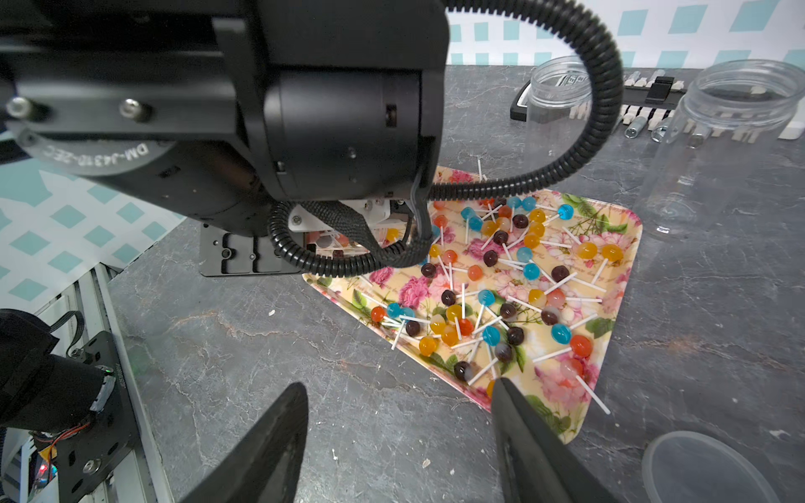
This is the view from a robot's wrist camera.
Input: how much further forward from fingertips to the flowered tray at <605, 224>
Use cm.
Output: Around 19.4 centimetres.
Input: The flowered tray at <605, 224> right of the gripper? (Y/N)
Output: Y.
